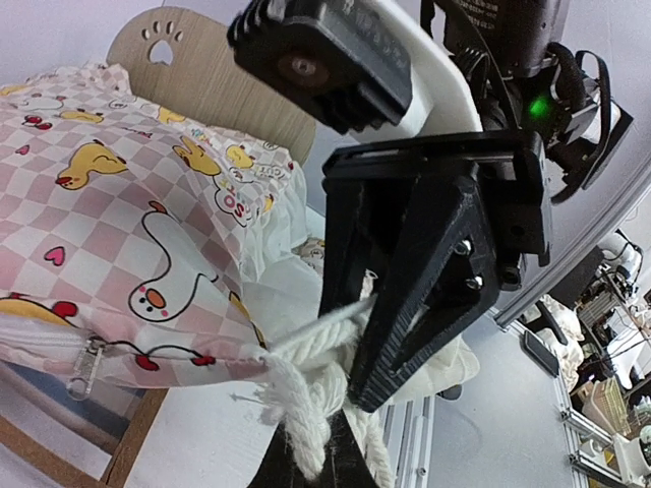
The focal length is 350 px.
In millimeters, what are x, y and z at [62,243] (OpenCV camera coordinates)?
(-124, 2, 138)

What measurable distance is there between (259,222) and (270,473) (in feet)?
0.937

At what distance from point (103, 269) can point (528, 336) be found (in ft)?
2.978

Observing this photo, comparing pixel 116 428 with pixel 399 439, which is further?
pixel 399 439

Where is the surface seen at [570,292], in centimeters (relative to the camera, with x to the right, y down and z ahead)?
(130.7, 27.7, 145.3)

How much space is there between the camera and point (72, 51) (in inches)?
18.61

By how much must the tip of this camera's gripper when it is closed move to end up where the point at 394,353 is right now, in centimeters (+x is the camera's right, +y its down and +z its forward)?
(2.6, -1.5, 1.5)

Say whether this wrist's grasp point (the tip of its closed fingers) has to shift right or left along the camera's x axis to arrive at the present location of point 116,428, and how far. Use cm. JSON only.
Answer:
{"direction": "left", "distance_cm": 12.4}

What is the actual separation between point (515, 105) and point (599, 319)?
315.6cm

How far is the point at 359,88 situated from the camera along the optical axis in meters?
0.092

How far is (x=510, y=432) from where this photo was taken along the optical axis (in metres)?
0.477

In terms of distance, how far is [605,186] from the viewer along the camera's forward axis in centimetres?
54.9

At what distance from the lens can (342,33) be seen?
0.254 ft

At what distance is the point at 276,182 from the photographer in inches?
16.48

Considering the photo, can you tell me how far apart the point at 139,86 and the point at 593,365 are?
2.890 m

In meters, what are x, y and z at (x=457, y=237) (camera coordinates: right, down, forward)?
(0.046, 0.000, 0.108)

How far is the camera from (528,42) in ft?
0.407

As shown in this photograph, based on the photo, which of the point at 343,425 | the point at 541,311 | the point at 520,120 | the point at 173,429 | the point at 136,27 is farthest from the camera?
the point at 541,311

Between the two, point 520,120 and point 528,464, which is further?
point 528,464

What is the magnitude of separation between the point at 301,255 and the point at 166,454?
306 millimetres

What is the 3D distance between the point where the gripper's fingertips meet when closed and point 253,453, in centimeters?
26.7

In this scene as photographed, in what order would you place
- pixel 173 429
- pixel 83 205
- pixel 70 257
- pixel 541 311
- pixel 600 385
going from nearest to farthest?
pixel 70 257, pixel 83 205, pixel 173 429, pixel 541 311, pixel 600 385

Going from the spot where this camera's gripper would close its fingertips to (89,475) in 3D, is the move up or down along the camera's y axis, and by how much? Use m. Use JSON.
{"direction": "down", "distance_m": 0.059}

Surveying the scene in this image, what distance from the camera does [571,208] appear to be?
1.942ft

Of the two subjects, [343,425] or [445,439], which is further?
[445,439]

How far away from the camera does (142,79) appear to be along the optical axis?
469 mm

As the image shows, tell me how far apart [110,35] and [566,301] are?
203.6 cm
